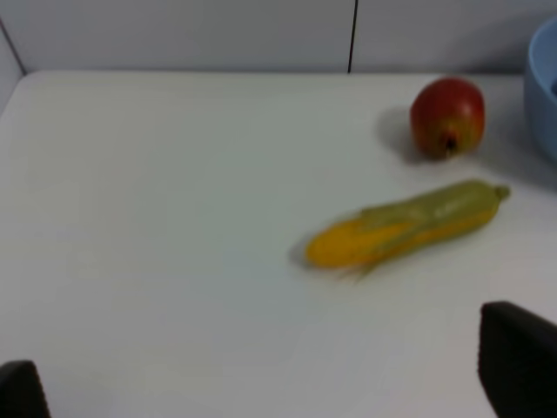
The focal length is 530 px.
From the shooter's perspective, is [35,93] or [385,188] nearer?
[385,188]

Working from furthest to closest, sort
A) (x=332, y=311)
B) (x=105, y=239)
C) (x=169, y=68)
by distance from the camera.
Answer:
(x=169, y=68) → (x=105, y=239) → (x=332, y=311)

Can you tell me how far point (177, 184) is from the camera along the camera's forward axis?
0.493m

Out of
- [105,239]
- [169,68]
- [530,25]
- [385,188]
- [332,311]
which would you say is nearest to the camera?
[332,311]

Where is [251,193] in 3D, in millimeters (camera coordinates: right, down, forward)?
(-29, -17, 487)

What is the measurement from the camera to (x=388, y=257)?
0.431 meters

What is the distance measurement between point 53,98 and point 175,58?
13.6cm

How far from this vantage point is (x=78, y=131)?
53.6cm

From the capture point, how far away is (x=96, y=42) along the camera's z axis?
1.897 ft

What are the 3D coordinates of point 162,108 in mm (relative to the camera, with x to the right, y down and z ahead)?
(-128, -109, 559)

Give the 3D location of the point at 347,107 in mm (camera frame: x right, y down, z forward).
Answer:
(68, -111, 561)

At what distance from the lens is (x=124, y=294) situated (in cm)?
42.2

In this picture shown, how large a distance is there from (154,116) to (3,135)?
149 millimetres

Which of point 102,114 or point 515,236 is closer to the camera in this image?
point 515,236

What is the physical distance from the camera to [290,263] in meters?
0.440

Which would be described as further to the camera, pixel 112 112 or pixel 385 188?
pixel 112 112

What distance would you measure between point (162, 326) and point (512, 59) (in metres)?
0.458

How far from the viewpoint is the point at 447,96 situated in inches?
18.33

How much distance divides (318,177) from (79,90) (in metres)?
0.282

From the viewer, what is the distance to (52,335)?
1.313 ft

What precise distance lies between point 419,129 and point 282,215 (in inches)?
5.89

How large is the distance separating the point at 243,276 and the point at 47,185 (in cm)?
20.8

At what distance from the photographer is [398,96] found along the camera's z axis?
22.50 inches
